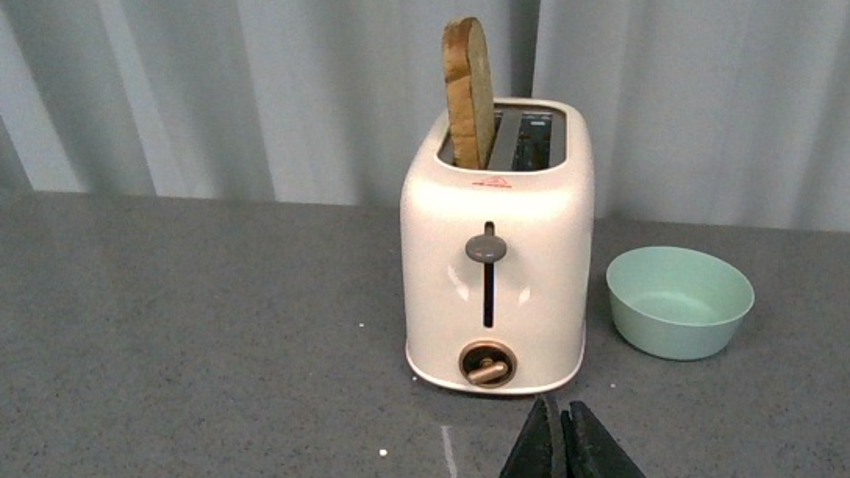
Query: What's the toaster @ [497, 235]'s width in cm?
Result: 11.9
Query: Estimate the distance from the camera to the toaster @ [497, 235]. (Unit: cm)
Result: 36.5
